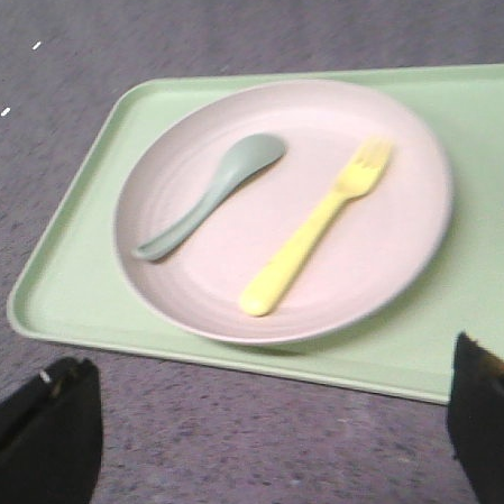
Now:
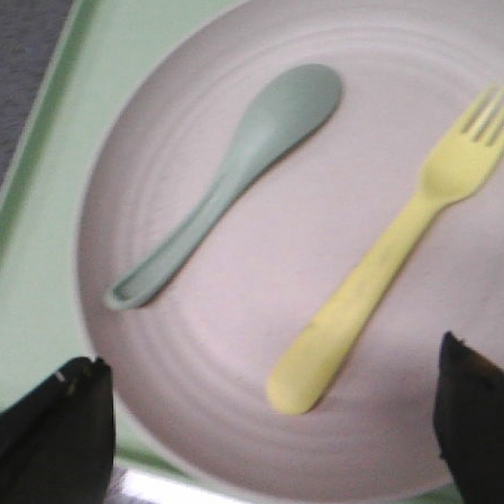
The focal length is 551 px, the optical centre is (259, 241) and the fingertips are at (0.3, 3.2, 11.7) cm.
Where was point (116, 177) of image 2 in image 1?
[140, 190]
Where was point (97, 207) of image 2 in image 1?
[128, 204]
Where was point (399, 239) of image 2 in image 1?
[322, 215]
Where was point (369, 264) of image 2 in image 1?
[304, 227]
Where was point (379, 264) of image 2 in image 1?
[311, 227]
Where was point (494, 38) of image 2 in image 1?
[372, 113]
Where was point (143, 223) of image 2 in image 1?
[157, 220]
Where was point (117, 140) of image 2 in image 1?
[142, 169]
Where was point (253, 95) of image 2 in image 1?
[229, 150]
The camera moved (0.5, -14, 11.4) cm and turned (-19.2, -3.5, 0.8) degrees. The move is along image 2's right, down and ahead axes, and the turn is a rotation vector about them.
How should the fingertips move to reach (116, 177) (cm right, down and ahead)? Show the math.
Same point in image 1: (140, 190)
Lens distortion: small
Corrected for the turn = (140, 190) rotated by (19.2, 3.5, -0.8) degrees = (164, -6)
Parallax in y = -6 - 177 = -183 px
Pixels from centre = -6 - 241 = -247 px
Depth = (focal length * move down - pixels from centre * move ahead) / parallax = (551 * (-14) - (-247) * 11.4) / (-183) = (-7714 - (-2815.8)) / (-183) = -4898.2 / (-183) = 26.8 cm
Right of the camera = (x - centre x) * depth / focal length = (116 - 259) * 26.8 / 551 = -7.0 cm
Down from the camera = (y - centre y) * depth / focal length = (177 - 241) * 26.8 / 551 = -3.1 cm
From the fingertips = (right, down, depth) - fingertips = (-7.0, -3.1, 26.8) - (0.3, 3.2, 11.7) = (-7.3, -6.3, 15.1) cm
Between the fingers? no
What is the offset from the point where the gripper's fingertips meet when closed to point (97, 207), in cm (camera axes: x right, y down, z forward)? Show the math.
Same point in image 1: (128, 204)
Lens distortion: small
Corrected for the turn = (128, 204) rotated by (19.2, 3.5, -0.8) degrees = (152, 10)
Parallax in y = 10 - 207 = -197 px
Pixels from centre = 10 - 241 = -231 px
Depth = (focal length * move down - pixels from centre * move ahead) / parallax = (551 * (-14) - (-231) * 11.4) / (-197) = (-7714 - (-2633.4)) / (-197) = -5080.6 / (-197) = 25.8 cm
Right of the camera = (x - centre x) * depth / focal length = (97 - 259) * 25.8 / 551 = -7.6 cm
Down from the camera = (y - centre y) * depth / focal length = (207 - 241) * 25.8 / 551 = -1.6 cm
From the fingertips = (right, down, depth) - fingertips = (-7.6, -1.6, 25.8) - (0.3, 3.2, 11.7) = (-7.9, -4.8, 14.1) cm
Between the fingers? no
